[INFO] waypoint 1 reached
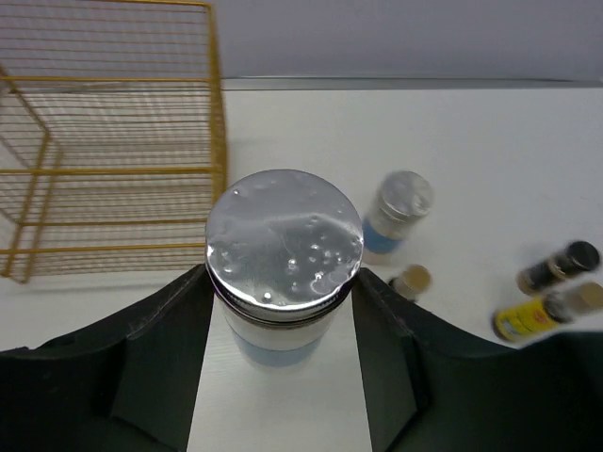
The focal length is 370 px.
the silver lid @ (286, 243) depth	13 cm
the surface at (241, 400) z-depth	43 cm
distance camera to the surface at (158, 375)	9 cm
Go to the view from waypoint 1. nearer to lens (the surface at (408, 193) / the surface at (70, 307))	the surface at (408, 193)
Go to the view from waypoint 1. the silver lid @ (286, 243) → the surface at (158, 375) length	6 cm
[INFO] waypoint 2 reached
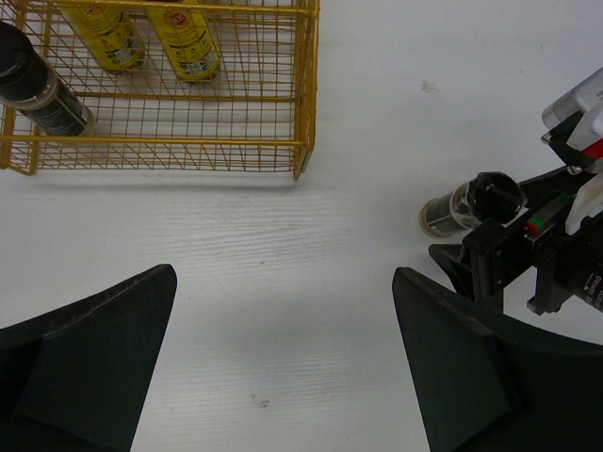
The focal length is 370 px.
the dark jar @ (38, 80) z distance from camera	23 cm
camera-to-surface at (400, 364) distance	35 cm
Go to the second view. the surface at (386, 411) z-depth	34 cm
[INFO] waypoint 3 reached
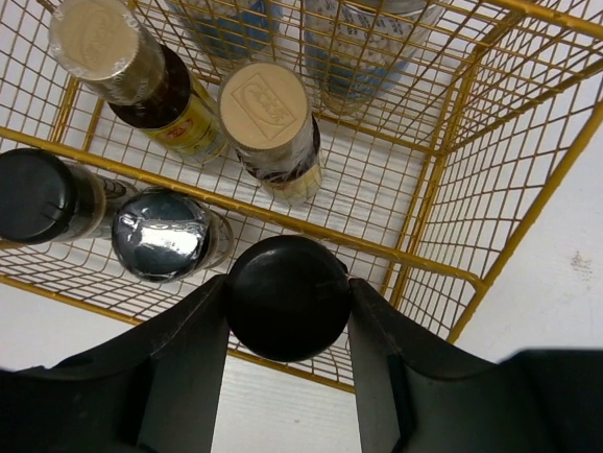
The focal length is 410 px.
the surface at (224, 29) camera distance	20 cm
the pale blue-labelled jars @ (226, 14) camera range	18 cm
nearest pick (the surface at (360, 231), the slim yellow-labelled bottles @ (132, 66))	the slim yellow-labelled bottles @ (132, 66)
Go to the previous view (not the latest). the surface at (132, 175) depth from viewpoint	35 cm
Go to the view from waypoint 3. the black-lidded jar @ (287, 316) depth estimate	13 cm
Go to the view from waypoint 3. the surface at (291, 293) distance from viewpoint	13 cm
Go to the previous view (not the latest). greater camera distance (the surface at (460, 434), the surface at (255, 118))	the surface at (255, 118)
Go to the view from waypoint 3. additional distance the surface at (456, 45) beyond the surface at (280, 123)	18 cm
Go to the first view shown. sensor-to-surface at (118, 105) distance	61 cm
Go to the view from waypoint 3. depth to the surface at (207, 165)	31 cm
